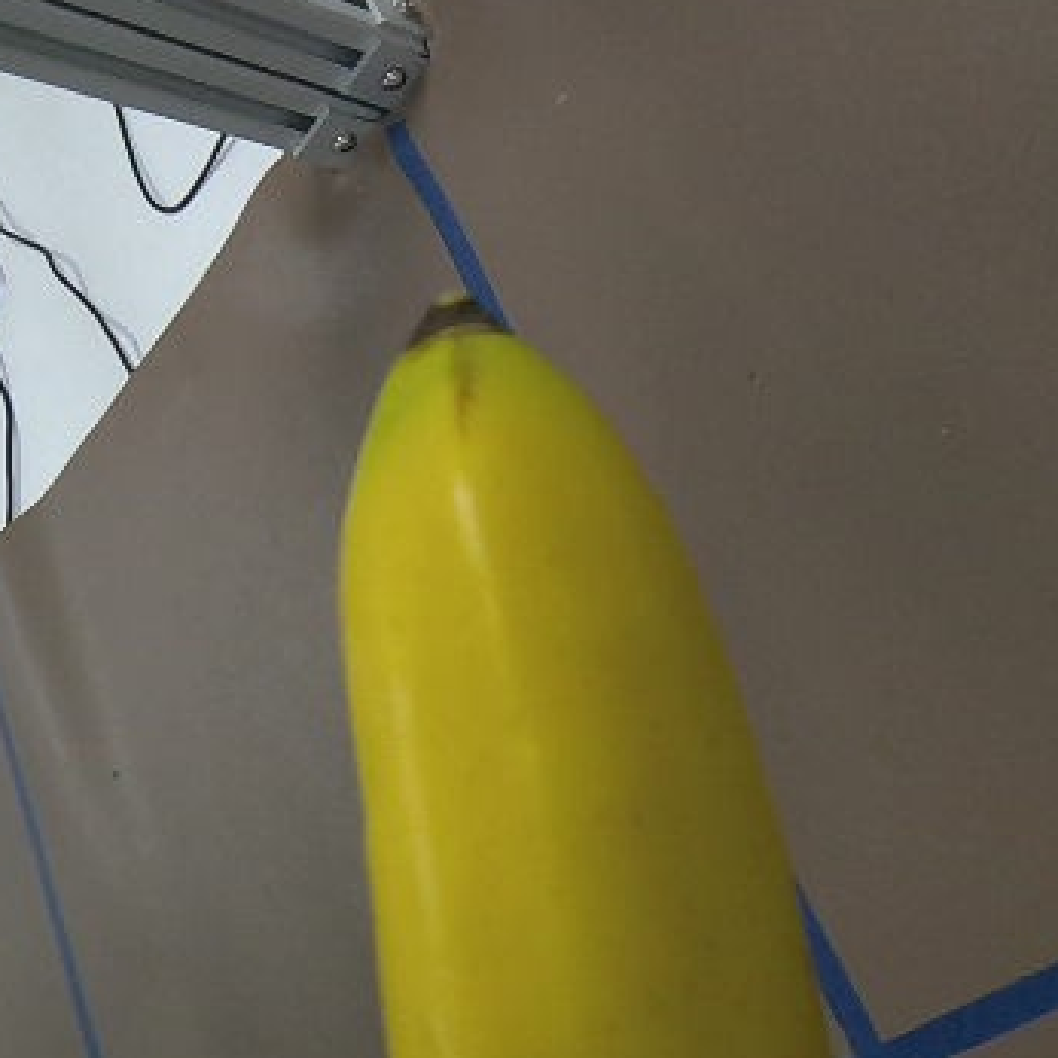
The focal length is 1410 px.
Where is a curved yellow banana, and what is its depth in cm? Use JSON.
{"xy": [608, 1044], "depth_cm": 12.0}
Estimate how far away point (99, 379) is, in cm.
89.3
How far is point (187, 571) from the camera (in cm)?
62.8
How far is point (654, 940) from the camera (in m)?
0.123
